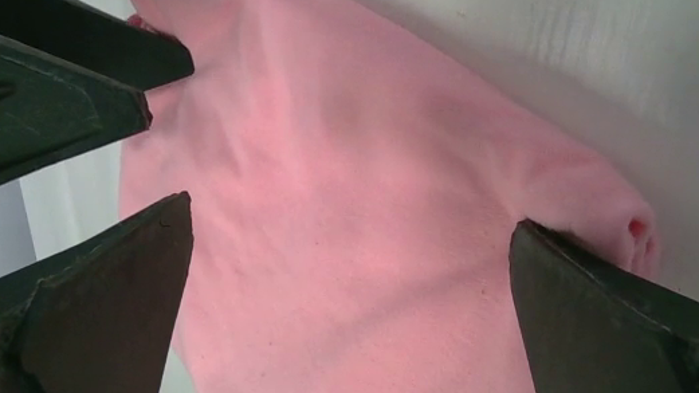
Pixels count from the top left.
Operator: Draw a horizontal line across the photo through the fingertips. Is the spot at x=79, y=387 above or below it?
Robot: below
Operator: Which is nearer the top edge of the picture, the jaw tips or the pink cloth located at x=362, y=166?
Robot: the pink cloth located at x=362, y=166
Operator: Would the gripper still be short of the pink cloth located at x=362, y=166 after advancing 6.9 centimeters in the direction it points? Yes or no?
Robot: no
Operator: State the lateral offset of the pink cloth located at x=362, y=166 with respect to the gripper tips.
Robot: right 0.5 centimeters
